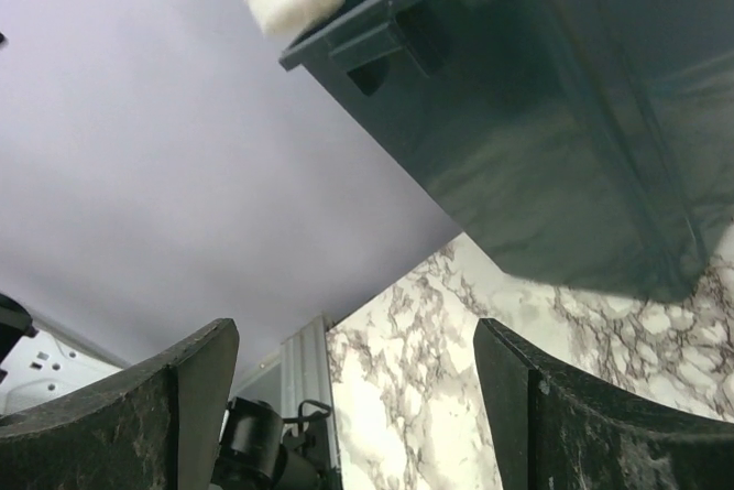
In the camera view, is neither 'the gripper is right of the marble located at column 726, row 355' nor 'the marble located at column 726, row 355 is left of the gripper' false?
no
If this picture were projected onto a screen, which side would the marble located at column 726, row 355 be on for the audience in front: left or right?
right
